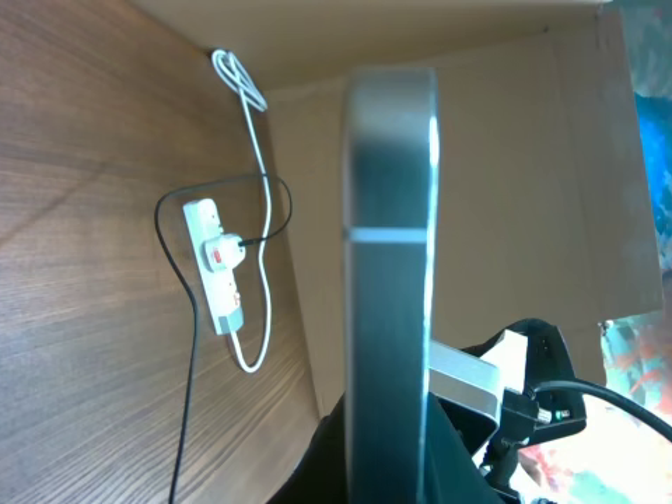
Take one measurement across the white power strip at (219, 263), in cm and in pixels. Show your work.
True size ≈ 20.6 cm
Edges: (203, 200), (237, 330)
Size in pixels = √((237 − 203)² + (330 − 200)²) = 134 px
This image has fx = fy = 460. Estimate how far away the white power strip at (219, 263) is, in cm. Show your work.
Depth = focal length × true size ÷ size in pixels = 460 × 20.6 ÷ 134 = 70.7 cm
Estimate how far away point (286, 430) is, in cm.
87.1
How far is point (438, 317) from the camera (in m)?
0.98
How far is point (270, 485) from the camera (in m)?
0.78
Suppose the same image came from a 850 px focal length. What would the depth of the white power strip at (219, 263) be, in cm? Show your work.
Depth = focal length × true size ÷ size in pixels = 850 × 20.6 ÷ 134 = 130.7 cm
